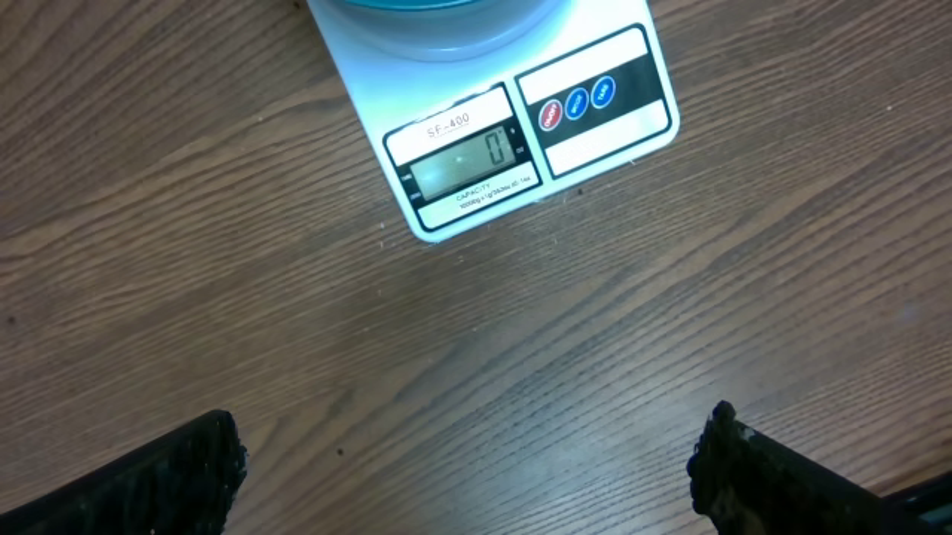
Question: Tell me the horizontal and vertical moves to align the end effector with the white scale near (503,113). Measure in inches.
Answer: right by 0.5 in / up by 1.4 in

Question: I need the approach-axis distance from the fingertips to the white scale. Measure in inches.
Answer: approx. 7.2 in

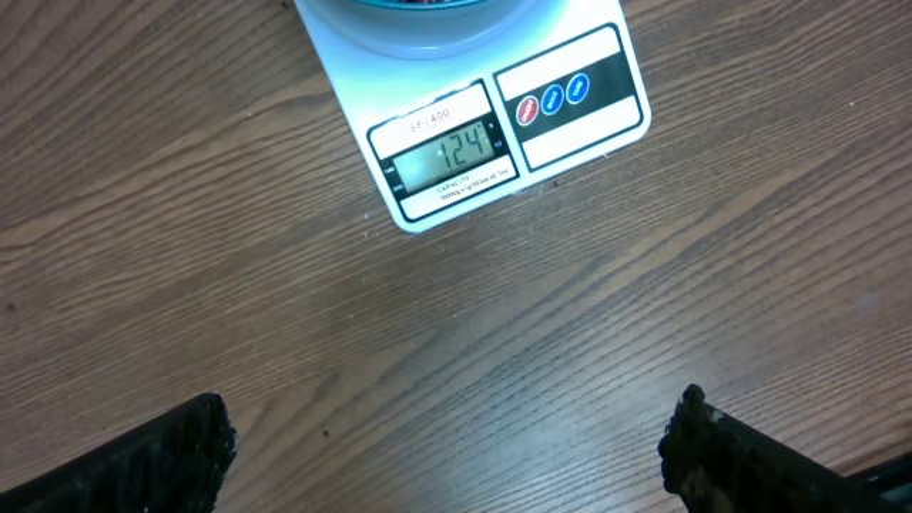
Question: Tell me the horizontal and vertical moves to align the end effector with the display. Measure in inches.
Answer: right by 0.1 in / up by 0.6 in

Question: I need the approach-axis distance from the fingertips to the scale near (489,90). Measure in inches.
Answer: approx. 7.4 in

